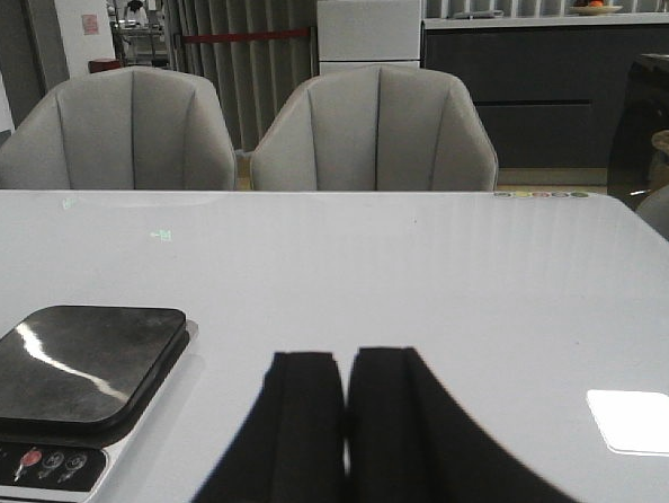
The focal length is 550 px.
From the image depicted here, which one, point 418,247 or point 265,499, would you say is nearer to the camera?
point 265,499

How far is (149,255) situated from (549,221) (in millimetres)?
517

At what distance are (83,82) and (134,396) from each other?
39.95 inches

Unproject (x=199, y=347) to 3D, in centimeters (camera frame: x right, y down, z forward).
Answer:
(-11.7, 8.4, 48.6)

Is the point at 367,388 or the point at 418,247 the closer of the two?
the point at 367,388

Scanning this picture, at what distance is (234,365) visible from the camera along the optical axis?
0.46 m

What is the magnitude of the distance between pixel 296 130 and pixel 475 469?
1.10m

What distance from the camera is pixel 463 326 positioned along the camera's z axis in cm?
50.9

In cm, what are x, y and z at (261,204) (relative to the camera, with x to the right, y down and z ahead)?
(-11.1, -7.2, 84.8)

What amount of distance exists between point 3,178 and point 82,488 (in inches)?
38.81

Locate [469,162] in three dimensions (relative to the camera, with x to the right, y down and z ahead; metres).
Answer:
(0.250, -0.165, 1.031)

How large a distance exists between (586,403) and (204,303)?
1.161 ft

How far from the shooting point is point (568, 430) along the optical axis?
1.262ft

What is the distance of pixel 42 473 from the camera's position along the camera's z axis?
327mm

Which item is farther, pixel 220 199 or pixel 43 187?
pixel 43 187

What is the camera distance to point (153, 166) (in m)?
1.20

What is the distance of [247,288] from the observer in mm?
591

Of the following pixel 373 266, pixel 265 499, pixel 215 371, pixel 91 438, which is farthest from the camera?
pixel 373 266

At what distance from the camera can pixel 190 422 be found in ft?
1.30

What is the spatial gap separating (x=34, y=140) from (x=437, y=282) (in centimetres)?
94.1

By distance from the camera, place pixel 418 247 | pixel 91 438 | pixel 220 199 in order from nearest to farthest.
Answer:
pixel 91 438 < pixel 418 247 < pixel 220 199

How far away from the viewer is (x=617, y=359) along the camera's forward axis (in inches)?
17.97

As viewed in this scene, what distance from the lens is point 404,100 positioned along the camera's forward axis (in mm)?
1135
